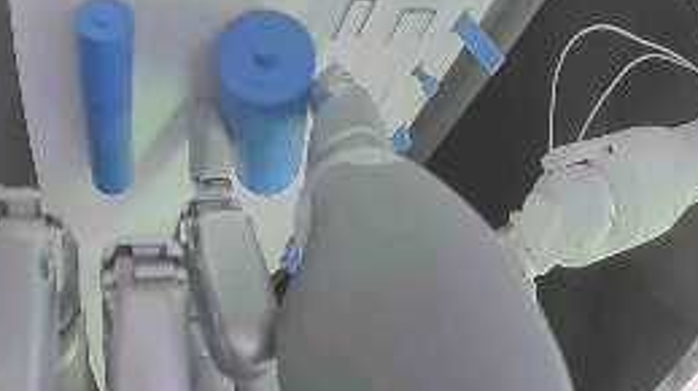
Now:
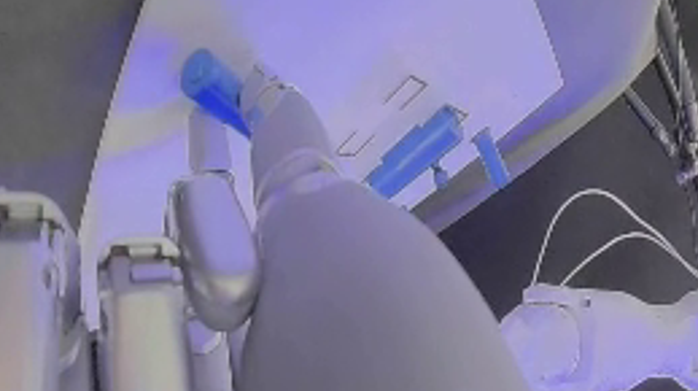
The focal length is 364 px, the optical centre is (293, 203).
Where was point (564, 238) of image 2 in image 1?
[572, 87]
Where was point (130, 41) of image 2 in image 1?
[29, 122]
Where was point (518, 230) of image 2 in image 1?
[526, 96]
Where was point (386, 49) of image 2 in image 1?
out of view
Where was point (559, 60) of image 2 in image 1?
out of view
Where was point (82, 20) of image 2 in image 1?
out of view
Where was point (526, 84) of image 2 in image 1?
out of view
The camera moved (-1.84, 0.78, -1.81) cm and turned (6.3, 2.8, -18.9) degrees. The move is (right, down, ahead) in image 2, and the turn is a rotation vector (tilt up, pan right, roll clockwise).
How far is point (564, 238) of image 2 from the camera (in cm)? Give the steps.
Same point in image 1: (572, 87)
Lens distortion: too large to triangulate
Depth ≈ 63.7 cm
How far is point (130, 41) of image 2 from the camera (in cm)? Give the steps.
Same point in image 1: (29, 122)
Lens distortion: too large to triangulate
Depth ≈ 10.1 cm
